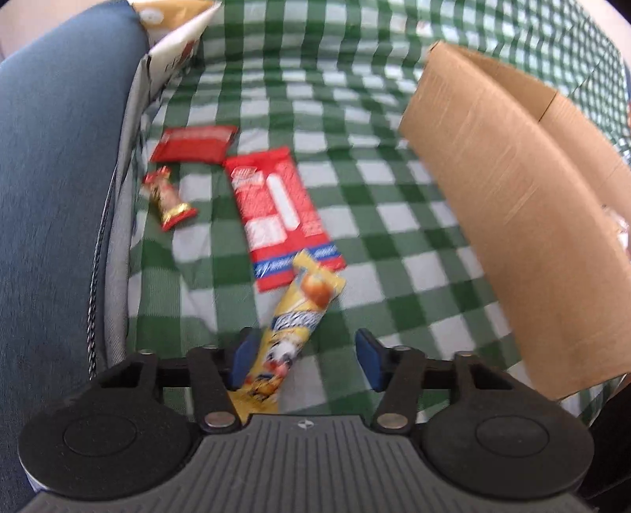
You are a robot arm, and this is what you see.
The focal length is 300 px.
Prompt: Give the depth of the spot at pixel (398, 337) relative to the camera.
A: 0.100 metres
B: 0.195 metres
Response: B

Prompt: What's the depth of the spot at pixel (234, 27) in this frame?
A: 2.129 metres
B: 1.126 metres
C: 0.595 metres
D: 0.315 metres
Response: D

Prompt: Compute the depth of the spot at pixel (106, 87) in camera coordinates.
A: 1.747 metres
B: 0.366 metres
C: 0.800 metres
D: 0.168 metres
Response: D

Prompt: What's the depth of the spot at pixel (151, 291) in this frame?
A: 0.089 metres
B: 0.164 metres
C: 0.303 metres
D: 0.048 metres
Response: B

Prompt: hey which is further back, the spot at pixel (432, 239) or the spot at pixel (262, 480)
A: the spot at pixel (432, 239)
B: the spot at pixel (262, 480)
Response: A

